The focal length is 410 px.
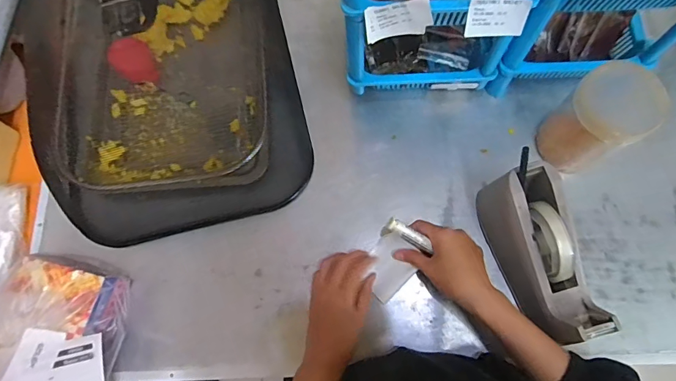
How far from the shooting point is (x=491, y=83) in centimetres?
56.9

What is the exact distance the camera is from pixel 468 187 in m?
0.55

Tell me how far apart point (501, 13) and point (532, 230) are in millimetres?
229

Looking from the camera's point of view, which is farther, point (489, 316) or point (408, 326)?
point (408, 326)

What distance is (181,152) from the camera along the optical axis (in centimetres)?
58.1

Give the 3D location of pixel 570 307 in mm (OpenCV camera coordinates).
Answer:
(255, 128, 443)

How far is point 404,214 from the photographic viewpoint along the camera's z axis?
1.780 feet

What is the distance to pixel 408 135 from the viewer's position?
0.58 meters

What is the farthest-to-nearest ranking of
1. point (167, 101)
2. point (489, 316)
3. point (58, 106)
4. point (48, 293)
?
point (167, 101), point (58, 106), point (48, 293), point (489, 316)

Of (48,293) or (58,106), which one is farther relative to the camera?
(58,106)

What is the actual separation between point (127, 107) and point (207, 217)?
208mm

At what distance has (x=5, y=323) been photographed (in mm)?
470

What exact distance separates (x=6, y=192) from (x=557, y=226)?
2.310ft

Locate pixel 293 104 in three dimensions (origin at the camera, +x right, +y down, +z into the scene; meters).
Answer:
(-0.064, -0.124, 0.594)

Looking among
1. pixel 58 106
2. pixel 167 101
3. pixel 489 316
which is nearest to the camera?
pixel 489 316

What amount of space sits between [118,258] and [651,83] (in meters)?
0.67

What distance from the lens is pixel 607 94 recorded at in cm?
43.8

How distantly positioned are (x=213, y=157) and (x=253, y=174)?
60mm

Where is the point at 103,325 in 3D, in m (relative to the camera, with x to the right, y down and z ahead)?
(-0.274, 0.158, 0.488)

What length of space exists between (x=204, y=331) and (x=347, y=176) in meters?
0.27

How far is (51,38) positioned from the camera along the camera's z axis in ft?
1.76

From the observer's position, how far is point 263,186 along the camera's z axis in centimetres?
56.8

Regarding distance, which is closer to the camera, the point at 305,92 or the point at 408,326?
the point at 408,326
